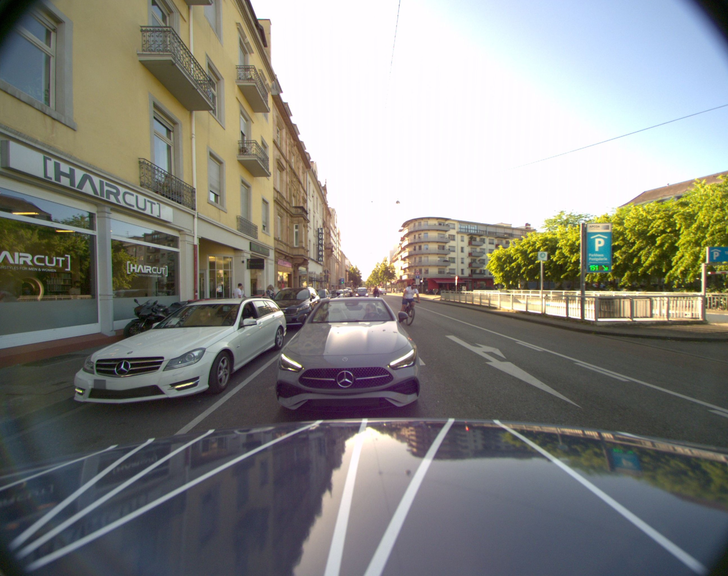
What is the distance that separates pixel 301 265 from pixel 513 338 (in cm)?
2120

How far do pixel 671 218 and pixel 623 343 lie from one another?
16.5 m

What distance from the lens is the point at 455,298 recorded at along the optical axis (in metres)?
24.2

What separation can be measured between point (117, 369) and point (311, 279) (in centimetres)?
3118

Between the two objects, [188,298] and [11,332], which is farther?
[188,298]

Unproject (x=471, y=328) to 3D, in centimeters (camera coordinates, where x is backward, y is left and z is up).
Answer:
(-1036, -432, -150)

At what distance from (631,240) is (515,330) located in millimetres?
17324

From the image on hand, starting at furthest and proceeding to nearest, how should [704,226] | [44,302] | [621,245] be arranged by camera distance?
[621,245], [704,226], [44,302]

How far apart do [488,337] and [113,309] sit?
1121 cm

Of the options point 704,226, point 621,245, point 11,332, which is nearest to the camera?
point 11,332

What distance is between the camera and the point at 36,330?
5401 millimetres

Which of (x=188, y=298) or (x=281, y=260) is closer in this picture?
(x=188, y=298)

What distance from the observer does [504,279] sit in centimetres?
3257

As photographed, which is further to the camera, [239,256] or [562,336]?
[239,256]

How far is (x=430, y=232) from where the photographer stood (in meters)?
61.0

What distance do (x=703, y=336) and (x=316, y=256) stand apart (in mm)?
33338

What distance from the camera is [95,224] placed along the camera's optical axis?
6.56 metres

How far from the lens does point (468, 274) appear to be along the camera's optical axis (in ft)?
216

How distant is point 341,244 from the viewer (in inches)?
3038

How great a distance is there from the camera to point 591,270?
33.8 feet

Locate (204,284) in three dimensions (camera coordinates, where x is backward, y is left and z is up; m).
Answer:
(-13.35, 8.42, 0.33)

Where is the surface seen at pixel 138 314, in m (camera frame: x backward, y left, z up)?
(-7.05, 6.25, -0.65)

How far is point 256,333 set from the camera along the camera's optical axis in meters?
5.34
